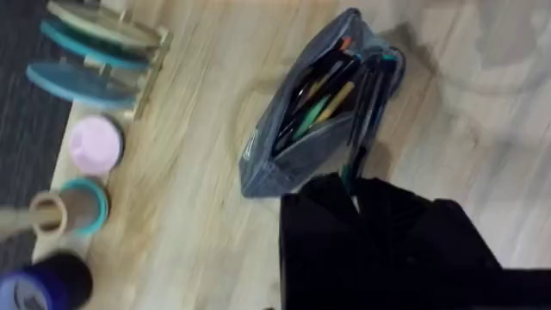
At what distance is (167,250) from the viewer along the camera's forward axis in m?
0.449

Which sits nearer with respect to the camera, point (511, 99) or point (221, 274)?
point (511, 99)

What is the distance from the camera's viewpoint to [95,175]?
1.507ft

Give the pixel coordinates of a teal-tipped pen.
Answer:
[355, 141]

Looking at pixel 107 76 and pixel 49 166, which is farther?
pixel 49 166

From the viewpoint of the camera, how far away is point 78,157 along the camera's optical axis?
0.446m

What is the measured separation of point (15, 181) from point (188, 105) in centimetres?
159.6

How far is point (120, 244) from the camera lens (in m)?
0.461

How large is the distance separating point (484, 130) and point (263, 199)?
0.280 meters

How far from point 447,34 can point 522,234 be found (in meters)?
0.251

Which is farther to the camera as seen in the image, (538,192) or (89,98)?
(538,192)

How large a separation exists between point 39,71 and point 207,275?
32.0cm

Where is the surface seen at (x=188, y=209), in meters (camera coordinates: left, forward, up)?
(0.119, 0.439, -0.072)

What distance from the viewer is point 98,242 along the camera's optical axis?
467mm

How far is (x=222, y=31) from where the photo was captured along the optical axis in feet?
1.348

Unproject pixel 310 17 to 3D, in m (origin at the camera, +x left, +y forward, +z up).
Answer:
(-0.047, 0.391, 0.175)

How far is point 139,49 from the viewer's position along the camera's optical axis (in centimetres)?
37.2

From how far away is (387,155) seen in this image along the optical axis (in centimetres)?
38.8
